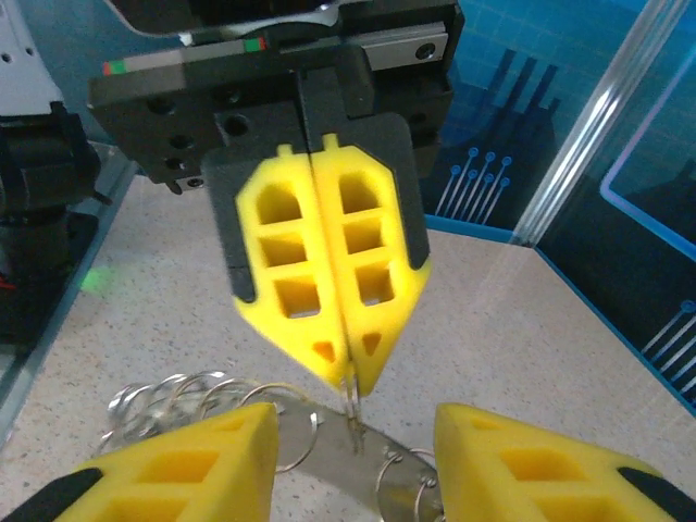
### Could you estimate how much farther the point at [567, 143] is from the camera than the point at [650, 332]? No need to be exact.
154 millimeters

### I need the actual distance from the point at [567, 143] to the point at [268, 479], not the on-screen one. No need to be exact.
864 millimeters

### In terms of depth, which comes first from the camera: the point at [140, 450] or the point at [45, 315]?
the point at [140, 450]

